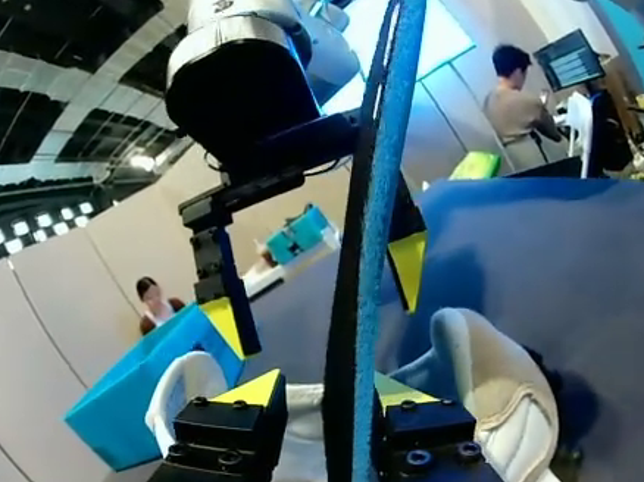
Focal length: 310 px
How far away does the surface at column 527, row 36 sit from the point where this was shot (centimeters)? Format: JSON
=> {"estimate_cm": 170.7}
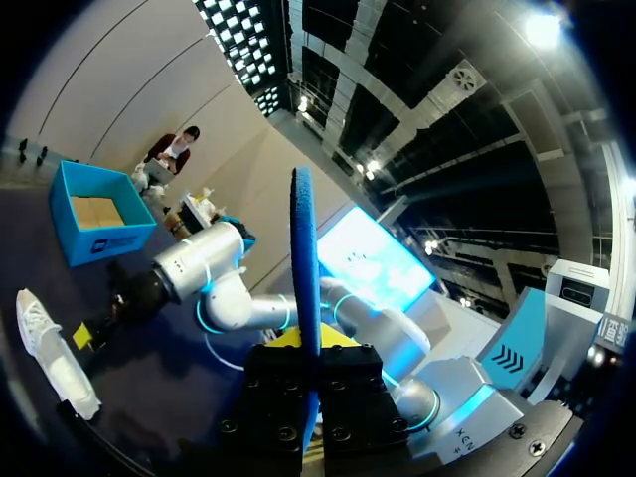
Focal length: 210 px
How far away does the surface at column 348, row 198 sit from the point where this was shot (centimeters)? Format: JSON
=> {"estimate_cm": 226.5}
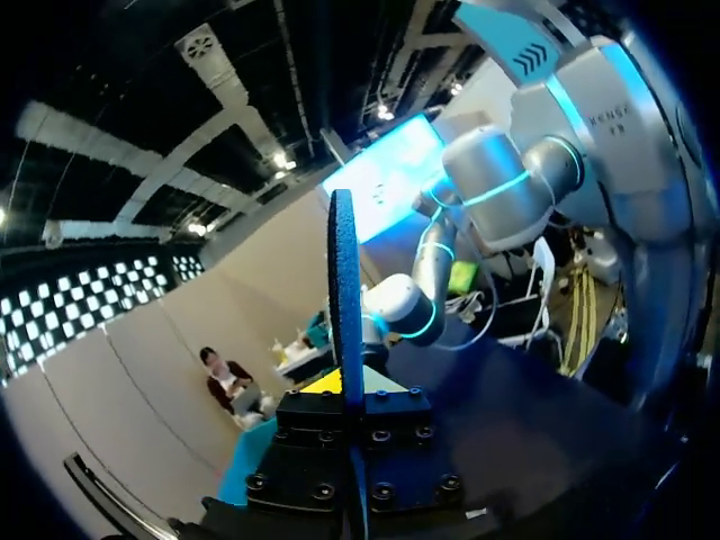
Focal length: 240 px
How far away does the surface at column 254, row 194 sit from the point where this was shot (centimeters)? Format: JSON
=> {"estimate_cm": 624.5}
